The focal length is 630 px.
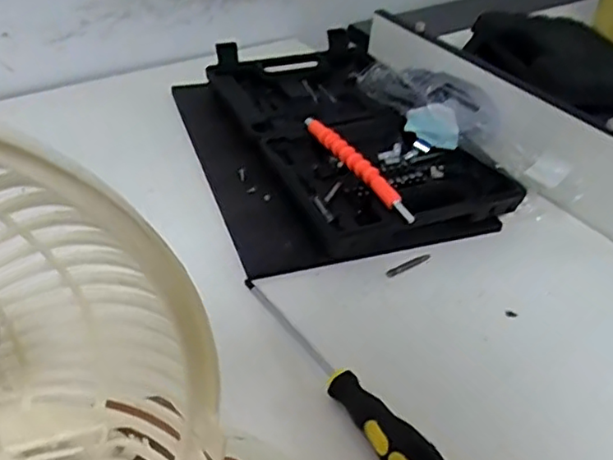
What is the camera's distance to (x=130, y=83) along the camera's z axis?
0.755 m

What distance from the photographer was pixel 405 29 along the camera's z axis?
0.732 m

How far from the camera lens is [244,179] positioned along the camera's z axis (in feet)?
2.010

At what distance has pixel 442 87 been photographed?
2.153 feet

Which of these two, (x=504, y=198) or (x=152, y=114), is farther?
(x=152, y=114)

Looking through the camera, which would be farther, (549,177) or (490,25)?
(490,25)

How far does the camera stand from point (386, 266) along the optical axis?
0.531 meters

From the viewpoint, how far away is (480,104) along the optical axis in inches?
25.56

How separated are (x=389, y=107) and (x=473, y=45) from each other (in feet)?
0.751

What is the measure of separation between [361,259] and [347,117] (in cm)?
25.4

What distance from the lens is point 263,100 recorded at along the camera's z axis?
711 mm

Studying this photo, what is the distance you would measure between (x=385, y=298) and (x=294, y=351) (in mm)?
98

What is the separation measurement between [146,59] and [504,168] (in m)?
0.452

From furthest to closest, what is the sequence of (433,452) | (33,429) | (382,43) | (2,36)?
(382,43) > (2,36) > (433,452) > (33,429)

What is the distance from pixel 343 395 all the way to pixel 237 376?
0.076m

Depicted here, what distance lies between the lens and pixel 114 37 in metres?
0.743

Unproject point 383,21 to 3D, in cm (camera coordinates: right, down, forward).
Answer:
(9.2, -25.0, 75.1)

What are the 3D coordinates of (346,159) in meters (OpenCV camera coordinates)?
(0.038, -0.066, 0.590)

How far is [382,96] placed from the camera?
684 millimetres

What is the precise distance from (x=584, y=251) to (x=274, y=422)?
355 mm

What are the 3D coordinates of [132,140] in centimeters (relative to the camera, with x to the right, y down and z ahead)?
(-19.1, -9.9, 68.8)

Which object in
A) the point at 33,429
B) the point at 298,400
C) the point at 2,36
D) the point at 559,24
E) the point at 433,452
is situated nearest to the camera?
the point at 33,429
